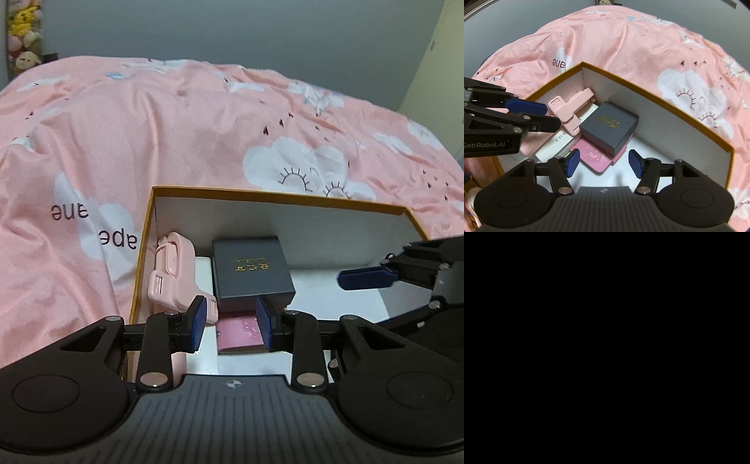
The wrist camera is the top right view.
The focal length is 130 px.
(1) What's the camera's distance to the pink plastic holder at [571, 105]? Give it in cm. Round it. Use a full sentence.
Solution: From the viewpoint of this photo, the pink plastic holder at [571, 105] is 22 cm away.
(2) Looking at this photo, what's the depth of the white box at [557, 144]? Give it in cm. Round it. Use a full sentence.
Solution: Along the camera's viewing axis, the white box at [557, 144] is 22 cm out.
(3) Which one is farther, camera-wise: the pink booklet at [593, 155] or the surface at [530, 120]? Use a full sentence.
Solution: Depth comparison of the pink booklet at [593, 155] and the surface at [530, 120]: the farther is the pink booklet at [593, 155].
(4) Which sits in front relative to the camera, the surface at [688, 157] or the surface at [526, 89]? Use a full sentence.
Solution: Comparing how far the surface at [688, 157] and the surface at [526, 89] are from the camera, the nearer is the surface at [688, 157].
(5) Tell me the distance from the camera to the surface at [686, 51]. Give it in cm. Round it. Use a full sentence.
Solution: The surface at [686, 51] sits 28 cm from the camera.
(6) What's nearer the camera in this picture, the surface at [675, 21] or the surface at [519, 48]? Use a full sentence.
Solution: From the camera's viewpoint, the closer of the surface at [675, 21] and the surface at [519, 48] is the surface at [519, 48].
